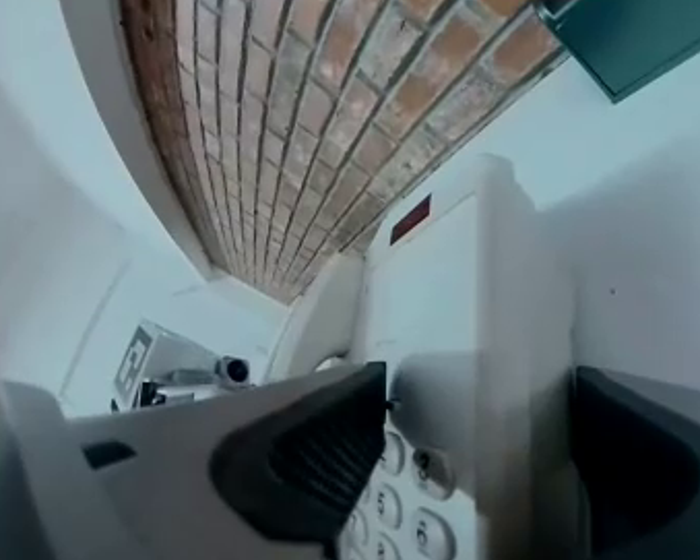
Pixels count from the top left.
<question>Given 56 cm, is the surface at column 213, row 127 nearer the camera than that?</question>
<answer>No</answer>
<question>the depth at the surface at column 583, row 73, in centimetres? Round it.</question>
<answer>17 cm</answer>
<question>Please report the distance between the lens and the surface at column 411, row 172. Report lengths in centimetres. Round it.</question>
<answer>51 cm</answer>
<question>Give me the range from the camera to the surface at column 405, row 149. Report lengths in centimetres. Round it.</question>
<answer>47 cm</answer>
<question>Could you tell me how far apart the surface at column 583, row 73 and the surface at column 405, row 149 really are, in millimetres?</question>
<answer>314 mm</answer>
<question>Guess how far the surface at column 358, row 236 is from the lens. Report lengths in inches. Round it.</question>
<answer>34 in</answer>
